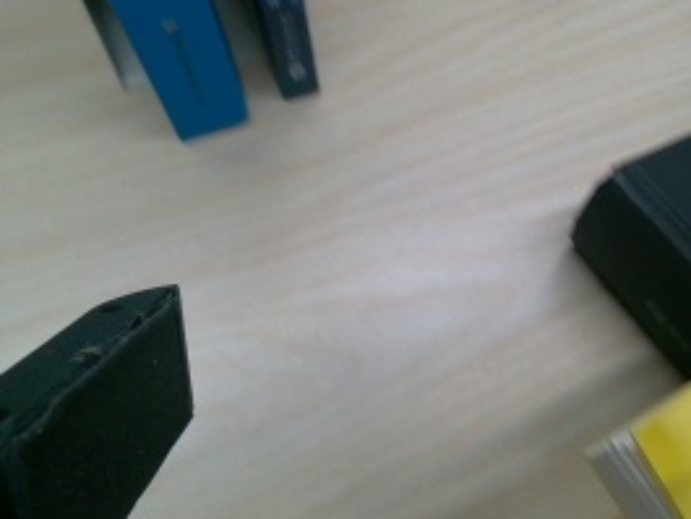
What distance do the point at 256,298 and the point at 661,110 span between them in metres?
0.180

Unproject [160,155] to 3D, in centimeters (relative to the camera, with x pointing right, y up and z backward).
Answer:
(-6.9, 3.9, -22.3)

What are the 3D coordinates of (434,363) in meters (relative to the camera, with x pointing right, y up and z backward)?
(0.028, -0.032, -0.172)

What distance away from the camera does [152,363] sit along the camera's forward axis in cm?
8.3

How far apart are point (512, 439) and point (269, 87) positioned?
0.549 feet

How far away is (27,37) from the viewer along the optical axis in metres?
0.264

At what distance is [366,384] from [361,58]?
0.146 metres

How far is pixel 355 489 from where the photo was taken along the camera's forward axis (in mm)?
154

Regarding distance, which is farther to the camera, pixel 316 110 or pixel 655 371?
pixel 316 110

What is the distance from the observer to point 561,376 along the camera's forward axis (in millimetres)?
167

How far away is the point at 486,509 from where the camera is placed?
14.9cm

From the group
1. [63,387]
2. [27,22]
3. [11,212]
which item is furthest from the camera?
[27,22]

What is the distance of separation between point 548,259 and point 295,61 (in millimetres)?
120

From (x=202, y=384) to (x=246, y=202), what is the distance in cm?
6.8

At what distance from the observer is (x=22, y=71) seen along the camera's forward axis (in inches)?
9.89

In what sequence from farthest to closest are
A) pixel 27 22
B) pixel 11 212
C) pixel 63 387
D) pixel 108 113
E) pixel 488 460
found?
1. pixel 27 22
2. pixel 108 113
3. pixel 11 212
4. pixel 488 460
5. pixel 63 387

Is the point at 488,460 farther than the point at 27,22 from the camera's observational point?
No

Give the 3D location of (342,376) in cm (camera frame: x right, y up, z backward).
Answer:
(0.0, -3.6, -17.1)

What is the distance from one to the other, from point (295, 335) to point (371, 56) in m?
0.134

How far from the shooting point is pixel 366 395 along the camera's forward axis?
168 mm

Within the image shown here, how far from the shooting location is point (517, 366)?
0.170m

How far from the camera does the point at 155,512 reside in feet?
0.509

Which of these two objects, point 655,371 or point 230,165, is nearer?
point 655,371
